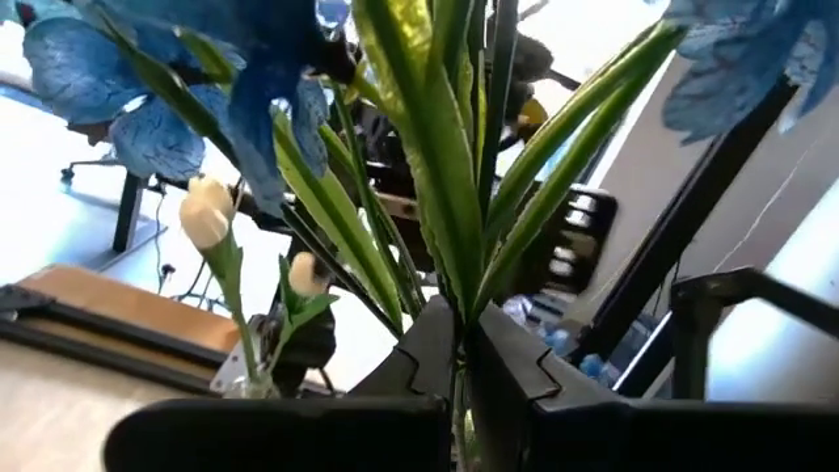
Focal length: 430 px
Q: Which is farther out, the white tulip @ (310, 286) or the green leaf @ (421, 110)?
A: the white tulip
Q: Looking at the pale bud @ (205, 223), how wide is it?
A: 0.042 m
